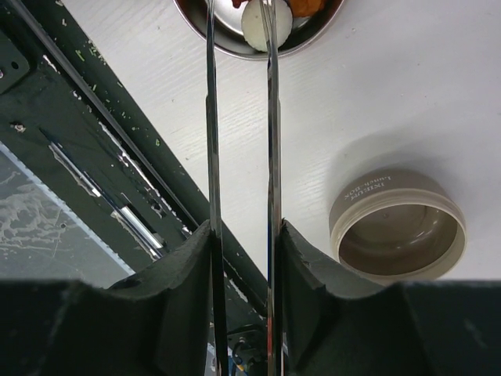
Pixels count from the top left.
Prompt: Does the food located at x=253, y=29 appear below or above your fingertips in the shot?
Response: Above.

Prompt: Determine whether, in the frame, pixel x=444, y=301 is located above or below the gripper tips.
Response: Below.

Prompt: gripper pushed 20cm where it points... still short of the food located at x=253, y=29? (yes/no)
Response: No.

